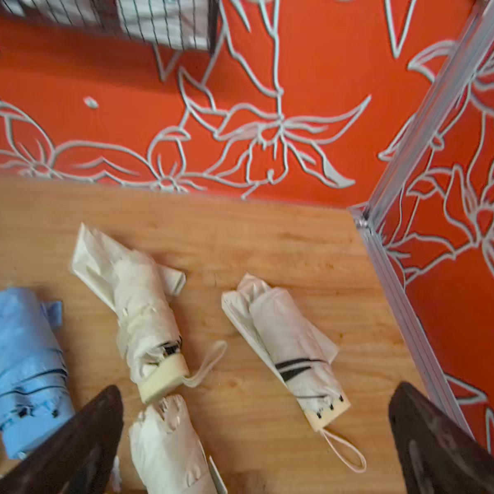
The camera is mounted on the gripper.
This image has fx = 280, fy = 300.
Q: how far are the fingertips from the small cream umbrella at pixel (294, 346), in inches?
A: about 10.0 in
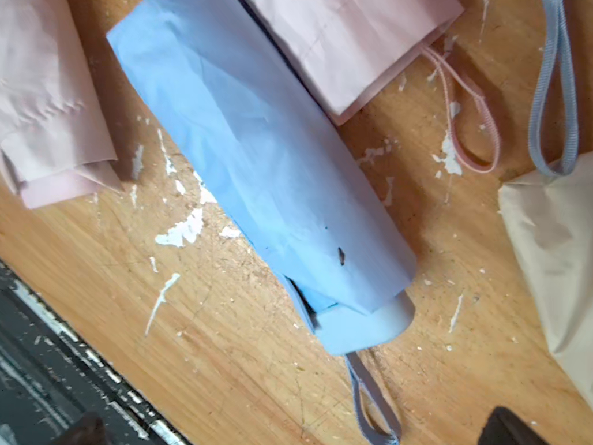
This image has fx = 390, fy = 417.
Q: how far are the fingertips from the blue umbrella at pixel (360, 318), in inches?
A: about 2.9 in
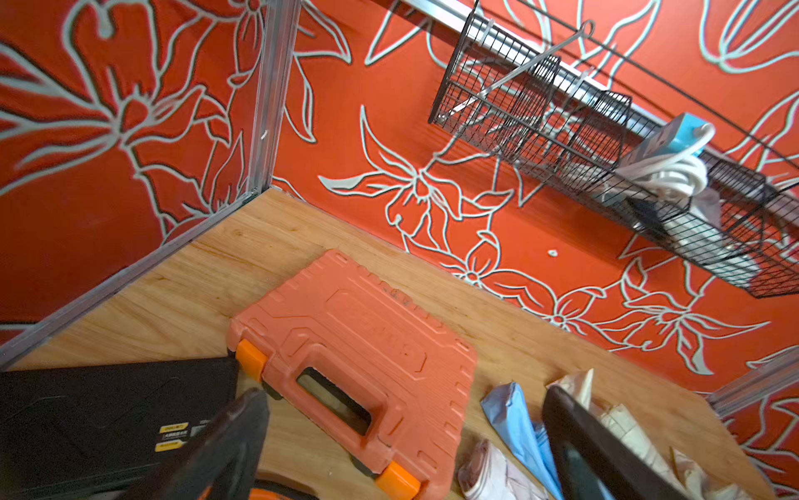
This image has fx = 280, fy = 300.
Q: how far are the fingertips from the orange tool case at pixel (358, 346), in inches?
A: about 9.6 in
